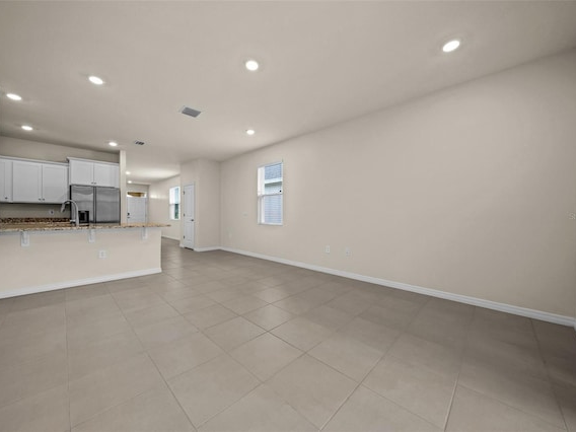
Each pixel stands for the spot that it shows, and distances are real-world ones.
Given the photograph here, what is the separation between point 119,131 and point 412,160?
5.34 metres

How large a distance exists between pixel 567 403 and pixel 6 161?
8.08 meters

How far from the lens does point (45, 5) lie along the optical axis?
1.72 metres

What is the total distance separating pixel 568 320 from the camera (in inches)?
91.9

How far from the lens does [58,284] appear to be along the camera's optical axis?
3106mm

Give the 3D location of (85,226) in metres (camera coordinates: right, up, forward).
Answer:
(-3.16, -0.17, 3.33)

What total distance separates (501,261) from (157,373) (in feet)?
11.8

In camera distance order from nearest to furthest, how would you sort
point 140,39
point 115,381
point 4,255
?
point 115,381, point 140,39, point 4,255

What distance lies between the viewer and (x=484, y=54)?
7.79 feet

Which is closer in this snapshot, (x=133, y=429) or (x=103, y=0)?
(x=133, y=429)

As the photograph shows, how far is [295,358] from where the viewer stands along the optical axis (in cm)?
170

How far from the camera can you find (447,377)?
156cm

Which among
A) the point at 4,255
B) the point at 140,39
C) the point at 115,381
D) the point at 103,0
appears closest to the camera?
the point at 115,381

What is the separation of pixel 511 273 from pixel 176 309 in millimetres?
3838

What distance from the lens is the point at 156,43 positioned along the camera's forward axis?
2128 mm

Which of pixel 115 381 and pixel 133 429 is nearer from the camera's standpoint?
pixel 133 429

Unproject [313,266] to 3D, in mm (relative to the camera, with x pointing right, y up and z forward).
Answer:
(499, -1013, 4461)

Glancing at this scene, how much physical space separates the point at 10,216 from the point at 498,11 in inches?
323

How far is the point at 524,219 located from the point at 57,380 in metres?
4.41

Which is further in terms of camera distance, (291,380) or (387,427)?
(291,380)

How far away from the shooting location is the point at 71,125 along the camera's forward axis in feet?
13.0

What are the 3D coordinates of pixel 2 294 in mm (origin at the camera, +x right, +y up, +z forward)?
(-3699, -1019, 2723)

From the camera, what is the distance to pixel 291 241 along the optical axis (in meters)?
4.88
